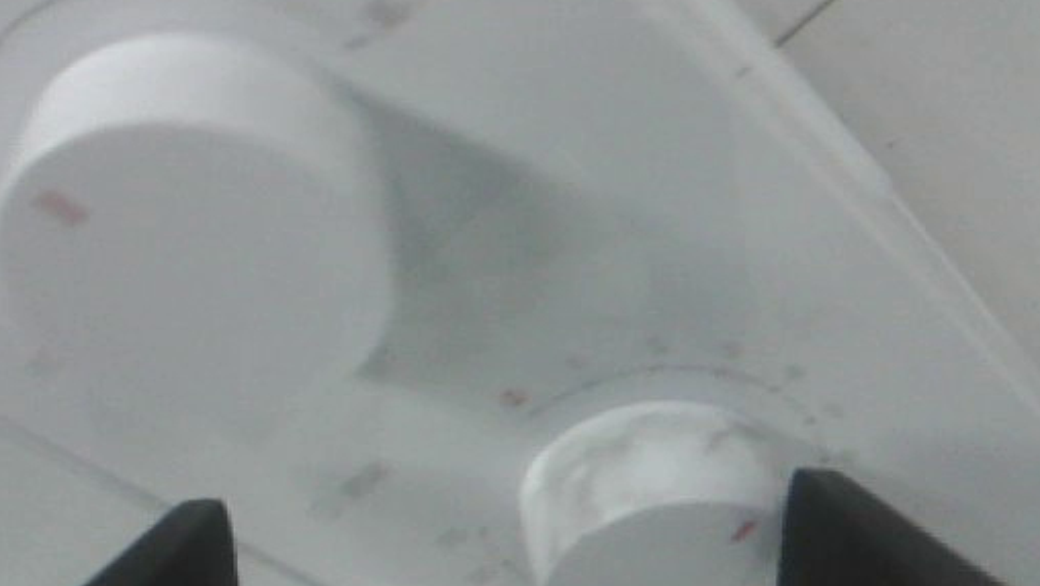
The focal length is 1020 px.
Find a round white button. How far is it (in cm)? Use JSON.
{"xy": [185, 222], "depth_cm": 9.3}
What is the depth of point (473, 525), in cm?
14.1
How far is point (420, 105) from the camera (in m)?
0.104
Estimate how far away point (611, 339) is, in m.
0.124
